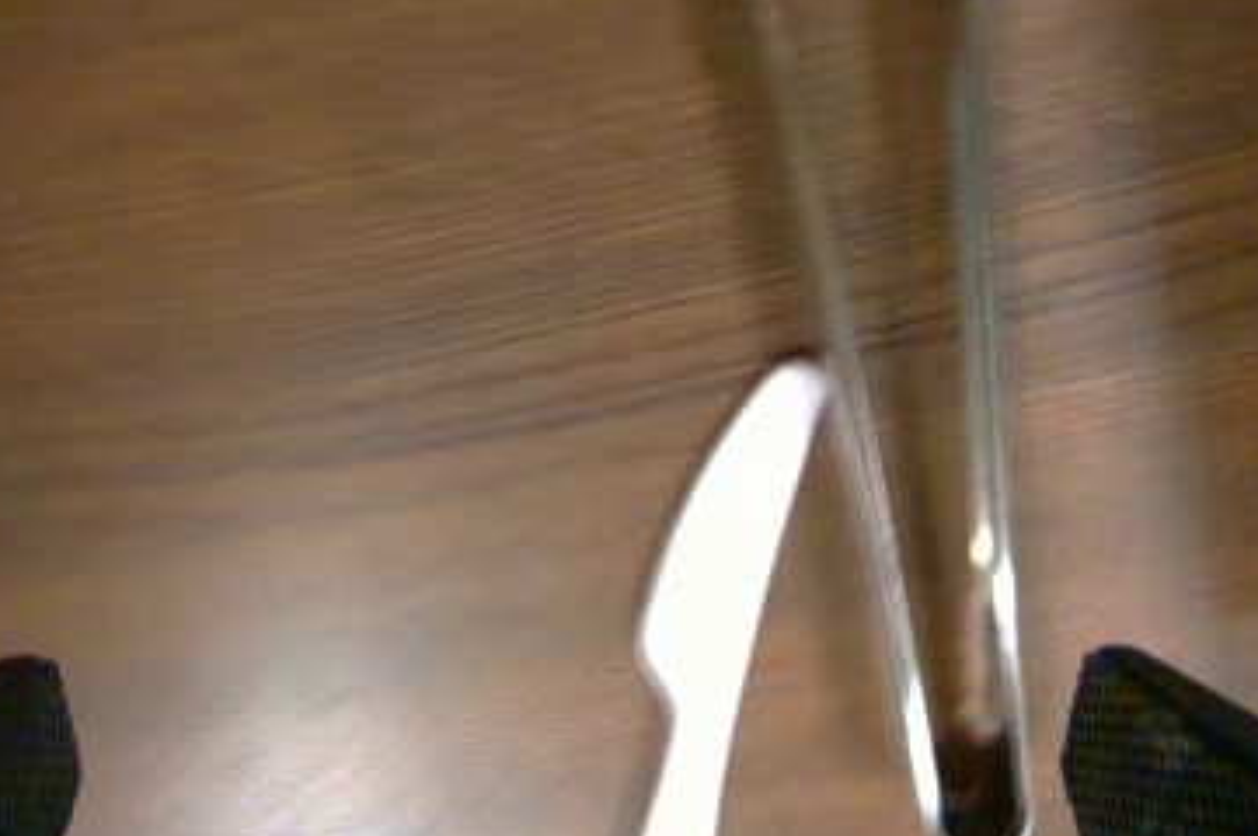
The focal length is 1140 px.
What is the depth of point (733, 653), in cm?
24.9
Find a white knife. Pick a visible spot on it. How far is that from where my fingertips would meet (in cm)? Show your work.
Where the fingertips would meet: pixel (566, 713), depth ≈ 9.5 cm
White knife: pixel (719, 559), depth ≈ 24.2 cm
Forward = object depth - fingertip depth = 24.2 - 9.5 = 14.7 cm
Right of the fingertips ≈ 3.1 cm
Down from the fingertips ≈ 1.9 cm
Straight-line distance = √(forward² + right² + down²) = √(14.7² + 3.1² + 1.9²) = 15.1 cm
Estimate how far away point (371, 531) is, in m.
0.246
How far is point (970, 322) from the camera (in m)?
0.222
